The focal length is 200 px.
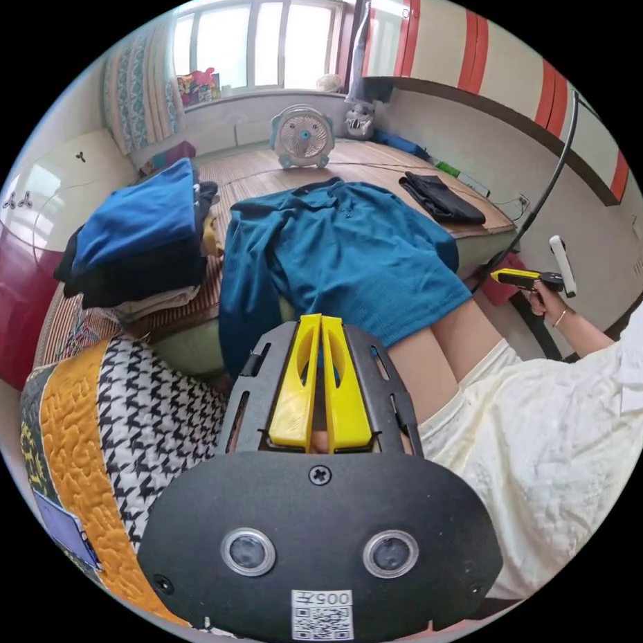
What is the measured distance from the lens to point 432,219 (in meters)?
0.612

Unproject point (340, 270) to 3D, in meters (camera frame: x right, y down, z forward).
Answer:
(0.043, -0.116, 0.436)

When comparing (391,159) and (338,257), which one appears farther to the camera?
(391,159)

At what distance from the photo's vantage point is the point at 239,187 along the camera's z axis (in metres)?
0.655

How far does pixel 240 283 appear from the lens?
1.257ft

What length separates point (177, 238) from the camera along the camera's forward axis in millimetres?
244

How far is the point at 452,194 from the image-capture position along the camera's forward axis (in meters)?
0.711

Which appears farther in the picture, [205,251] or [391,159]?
[391,159]

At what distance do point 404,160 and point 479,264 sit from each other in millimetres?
977

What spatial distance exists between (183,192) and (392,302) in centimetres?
46.4

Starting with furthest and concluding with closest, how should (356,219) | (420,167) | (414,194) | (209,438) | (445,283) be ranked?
(420,167), (414,194), (356,219), (445,283), (209,438)

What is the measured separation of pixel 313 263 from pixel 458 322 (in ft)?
1.118

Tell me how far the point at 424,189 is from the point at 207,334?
3.141 ft

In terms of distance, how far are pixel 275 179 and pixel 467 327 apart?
0.868 metres

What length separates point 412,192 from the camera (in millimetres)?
693

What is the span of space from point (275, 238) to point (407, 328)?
0.364 m

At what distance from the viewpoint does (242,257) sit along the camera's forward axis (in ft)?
1.348

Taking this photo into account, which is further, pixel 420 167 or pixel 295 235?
pixel 420 167

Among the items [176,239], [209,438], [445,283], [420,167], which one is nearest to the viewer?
[176,239]

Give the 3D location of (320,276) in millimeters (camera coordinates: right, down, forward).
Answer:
(-3, -97, 413)

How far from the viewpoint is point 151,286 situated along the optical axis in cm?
26.8

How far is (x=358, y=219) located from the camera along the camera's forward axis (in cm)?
53.5

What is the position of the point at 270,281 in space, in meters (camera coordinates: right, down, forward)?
(-0.107, -0.084, 0.393)
